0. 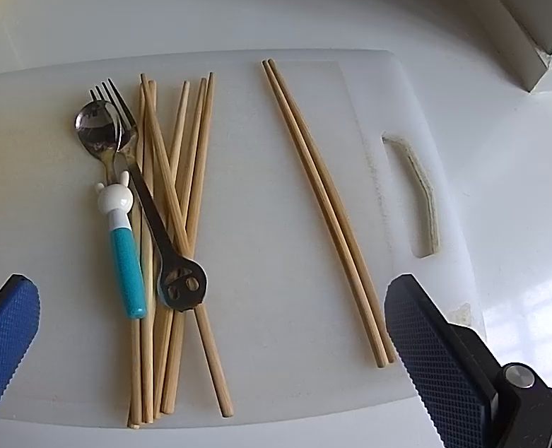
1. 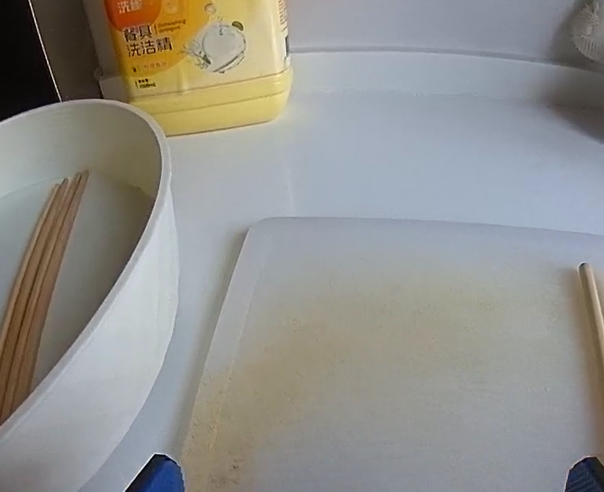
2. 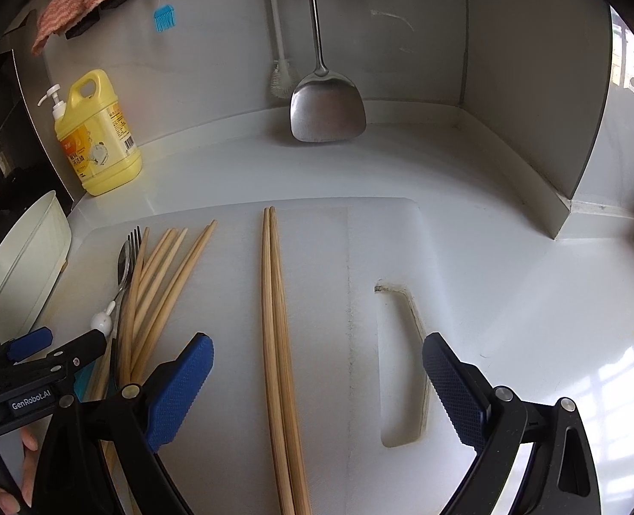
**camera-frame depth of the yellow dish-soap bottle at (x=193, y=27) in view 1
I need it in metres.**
Approx. 0.322 m

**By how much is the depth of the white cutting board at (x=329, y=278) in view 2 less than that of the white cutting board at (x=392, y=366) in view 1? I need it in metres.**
0.036 m

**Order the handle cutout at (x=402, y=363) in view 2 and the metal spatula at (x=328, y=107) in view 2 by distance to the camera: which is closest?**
The handle cutout

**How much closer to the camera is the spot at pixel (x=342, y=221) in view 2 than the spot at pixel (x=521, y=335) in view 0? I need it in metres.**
0.075 m

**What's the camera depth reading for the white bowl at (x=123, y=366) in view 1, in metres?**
Approx. 0.173 m

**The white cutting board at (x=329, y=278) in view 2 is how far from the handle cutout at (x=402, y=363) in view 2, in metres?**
Approx. 0.068 m

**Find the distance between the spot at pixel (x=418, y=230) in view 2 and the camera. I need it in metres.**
Approx. 0.186 m

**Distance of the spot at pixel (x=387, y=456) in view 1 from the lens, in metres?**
Approx. 0.171 m

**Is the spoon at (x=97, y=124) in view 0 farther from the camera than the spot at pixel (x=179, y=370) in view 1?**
Yes

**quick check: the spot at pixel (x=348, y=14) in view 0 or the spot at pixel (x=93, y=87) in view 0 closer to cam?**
The spot at pixel (x=93, y=87) in view 0

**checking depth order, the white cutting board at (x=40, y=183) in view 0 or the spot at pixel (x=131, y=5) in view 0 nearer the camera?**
The white cutting board at (x=40, y=183) in view 0

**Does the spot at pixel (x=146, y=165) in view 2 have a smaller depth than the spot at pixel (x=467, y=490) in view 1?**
No

